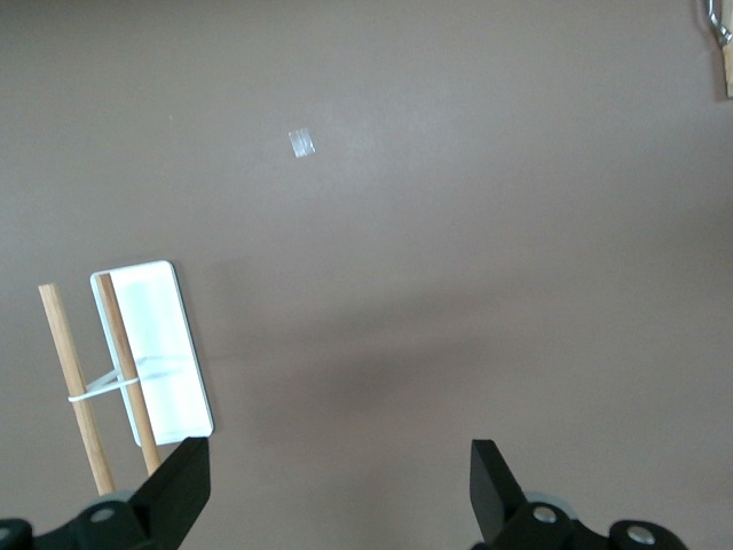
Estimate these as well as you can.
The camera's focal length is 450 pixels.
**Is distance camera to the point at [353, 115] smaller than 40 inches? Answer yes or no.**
yes

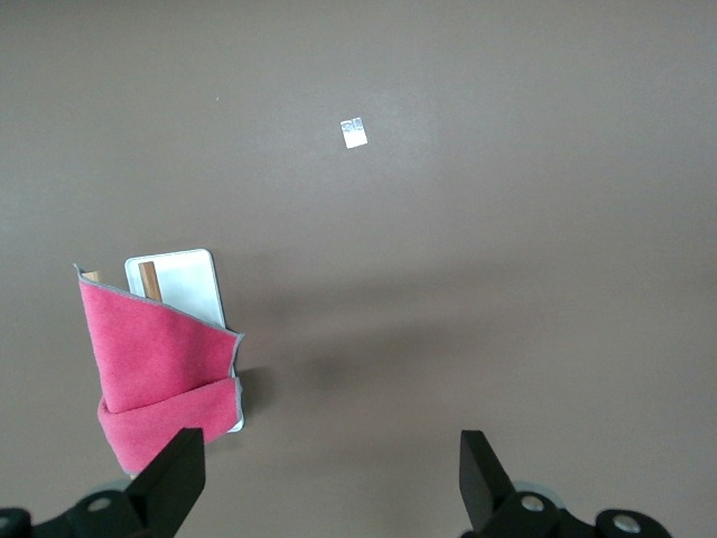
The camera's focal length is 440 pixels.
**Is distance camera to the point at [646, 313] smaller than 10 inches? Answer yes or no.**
no

